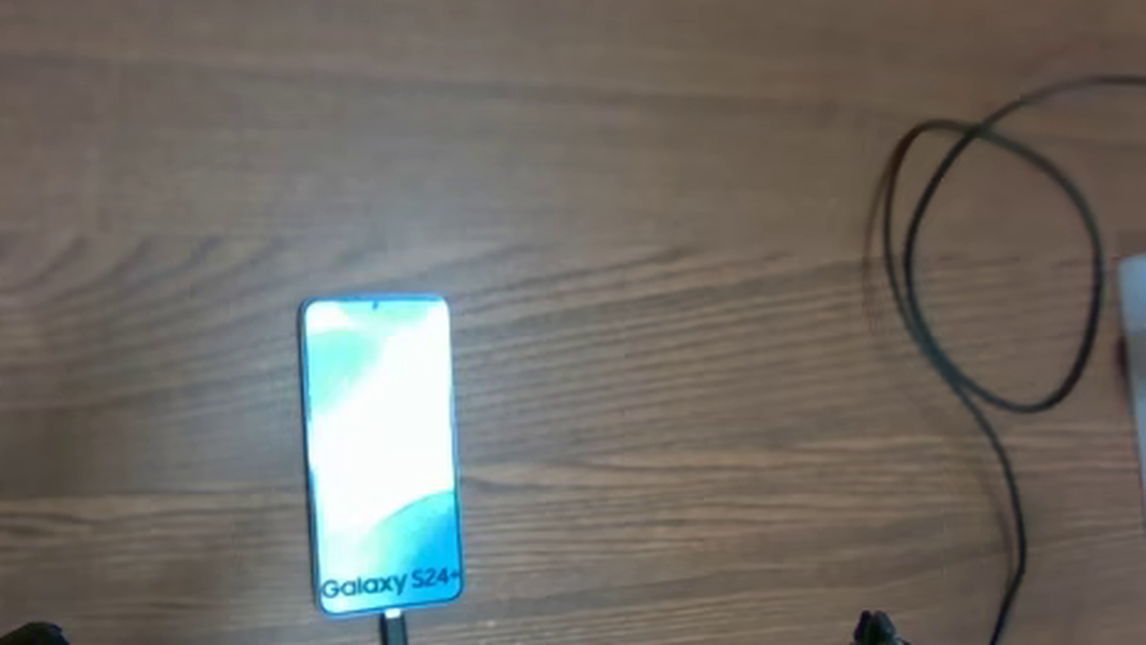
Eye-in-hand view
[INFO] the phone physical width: 0.08 m.
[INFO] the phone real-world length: 0.16 m.
